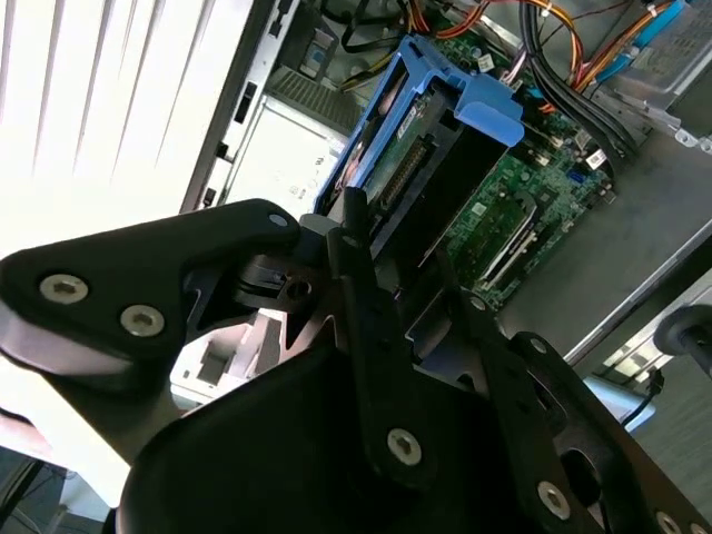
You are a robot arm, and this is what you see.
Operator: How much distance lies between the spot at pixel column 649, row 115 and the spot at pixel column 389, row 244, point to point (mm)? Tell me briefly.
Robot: 292 mm
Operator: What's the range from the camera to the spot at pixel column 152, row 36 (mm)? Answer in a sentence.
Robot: It's about 406 mm away.
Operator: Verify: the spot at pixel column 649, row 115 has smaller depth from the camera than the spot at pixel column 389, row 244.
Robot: no
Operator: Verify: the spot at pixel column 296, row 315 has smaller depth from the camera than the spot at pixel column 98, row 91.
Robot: yes
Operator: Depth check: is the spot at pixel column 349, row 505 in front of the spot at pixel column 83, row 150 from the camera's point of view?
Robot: yes
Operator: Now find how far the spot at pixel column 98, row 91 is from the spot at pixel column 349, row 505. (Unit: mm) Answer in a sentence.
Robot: It's about 495 mm.
